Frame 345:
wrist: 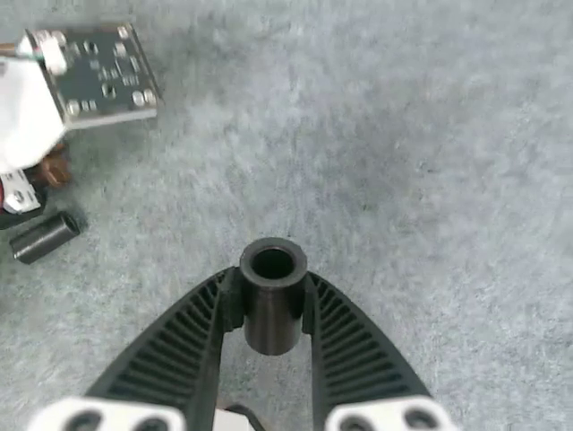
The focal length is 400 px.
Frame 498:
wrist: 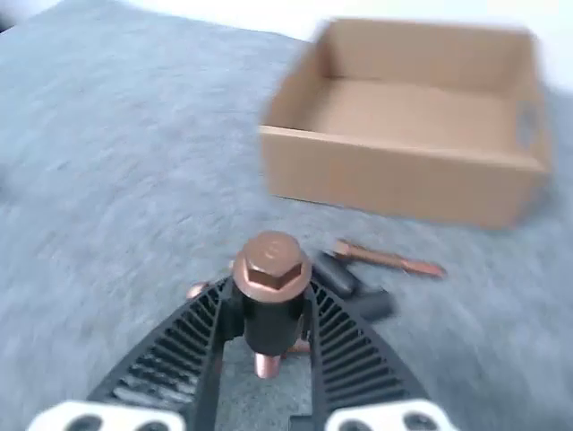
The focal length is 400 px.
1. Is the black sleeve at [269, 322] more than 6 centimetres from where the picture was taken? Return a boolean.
True
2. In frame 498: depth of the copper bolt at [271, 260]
10.8 centimetres
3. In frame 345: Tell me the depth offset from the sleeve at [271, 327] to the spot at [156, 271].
14.0 centimetres
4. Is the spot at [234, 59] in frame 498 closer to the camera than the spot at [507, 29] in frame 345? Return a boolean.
False
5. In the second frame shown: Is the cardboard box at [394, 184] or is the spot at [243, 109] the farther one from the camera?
The spot at [243, 109]
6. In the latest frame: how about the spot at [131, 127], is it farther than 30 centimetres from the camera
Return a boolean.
True
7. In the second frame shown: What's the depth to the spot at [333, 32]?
40.1 centimetres
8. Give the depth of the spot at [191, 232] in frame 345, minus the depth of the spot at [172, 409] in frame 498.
19.1 centimetres
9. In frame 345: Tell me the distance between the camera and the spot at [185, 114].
27.1 centimetres
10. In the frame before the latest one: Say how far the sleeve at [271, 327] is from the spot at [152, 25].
23.5 centimetres
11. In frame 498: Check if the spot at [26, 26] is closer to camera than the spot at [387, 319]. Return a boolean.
False
